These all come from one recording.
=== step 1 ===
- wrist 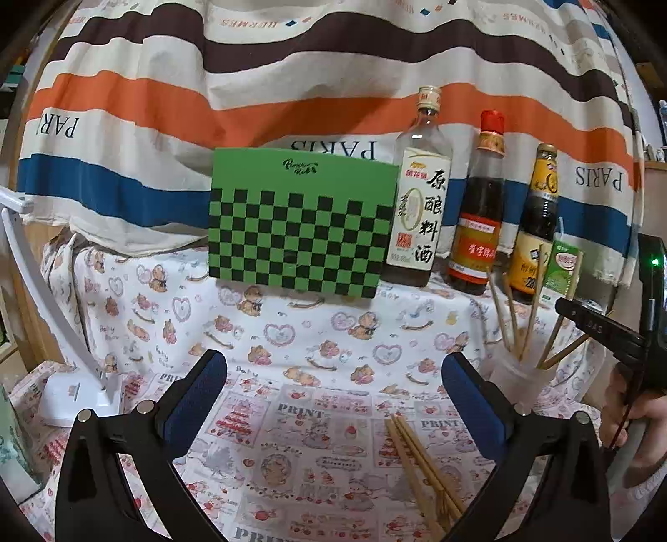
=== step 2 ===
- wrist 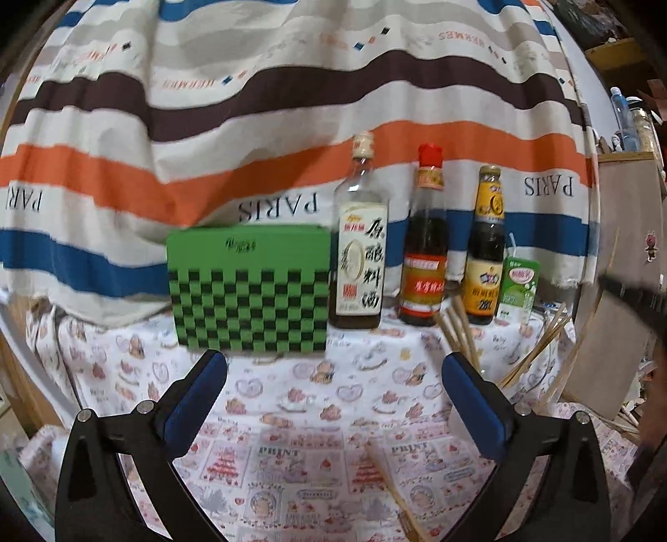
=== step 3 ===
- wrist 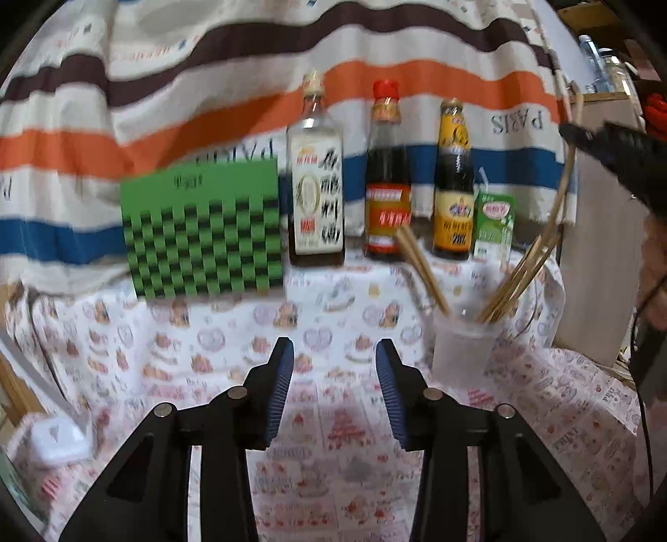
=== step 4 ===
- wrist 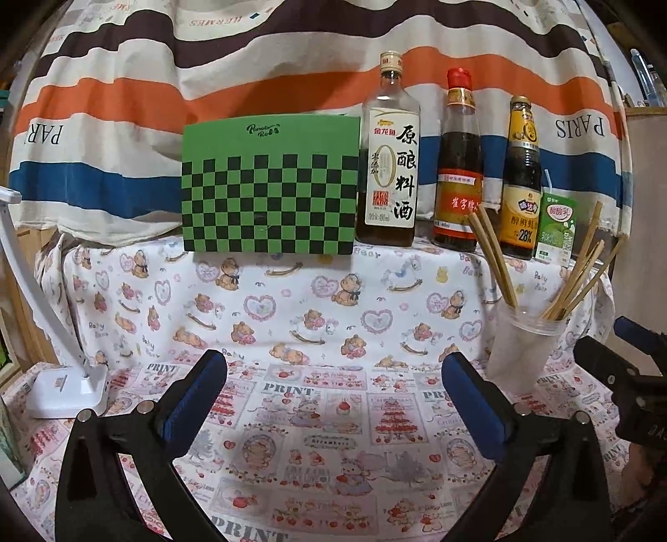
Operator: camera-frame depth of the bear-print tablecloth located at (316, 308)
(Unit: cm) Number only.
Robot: 28.1
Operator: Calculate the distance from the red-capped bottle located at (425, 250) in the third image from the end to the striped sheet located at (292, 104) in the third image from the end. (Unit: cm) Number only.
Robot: 26.1
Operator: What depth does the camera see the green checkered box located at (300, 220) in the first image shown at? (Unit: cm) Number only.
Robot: 22.7
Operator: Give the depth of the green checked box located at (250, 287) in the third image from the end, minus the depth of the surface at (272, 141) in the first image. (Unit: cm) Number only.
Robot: -4.8
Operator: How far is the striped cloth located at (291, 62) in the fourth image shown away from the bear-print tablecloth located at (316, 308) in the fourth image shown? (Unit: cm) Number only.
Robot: 31.1
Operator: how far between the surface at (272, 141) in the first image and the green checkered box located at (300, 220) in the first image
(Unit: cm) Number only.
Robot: 15.3
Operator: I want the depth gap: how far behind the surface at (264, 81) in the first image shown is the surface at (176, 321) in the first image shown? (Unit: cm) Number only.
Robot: 5.1
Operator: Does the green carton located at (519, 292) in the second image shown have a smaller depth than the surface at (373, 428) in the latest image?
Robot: no
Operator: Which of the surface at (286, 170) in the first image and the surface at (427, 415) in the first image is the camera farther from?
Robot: surface at (427, 415) in the first image
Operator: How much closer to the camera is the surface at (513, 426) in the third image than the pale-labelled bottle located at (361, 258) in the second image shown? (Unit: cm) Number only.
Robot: 25.5
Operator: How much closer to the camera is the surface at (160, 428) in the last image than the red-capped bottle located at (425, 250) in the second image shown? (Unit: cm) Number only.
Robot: 27.3
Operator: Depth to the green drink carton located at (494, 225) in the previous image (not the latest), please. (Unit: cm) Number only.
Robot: 34.4
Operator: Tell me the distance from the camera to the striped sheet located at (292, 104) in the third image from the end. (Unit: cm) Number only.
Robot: 27.1
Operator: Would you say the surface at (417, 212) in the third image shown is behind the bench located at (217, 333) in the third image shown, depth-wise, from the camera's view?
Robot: yes
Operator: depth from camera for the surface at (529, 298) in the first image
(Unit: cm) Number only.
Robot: 29.7
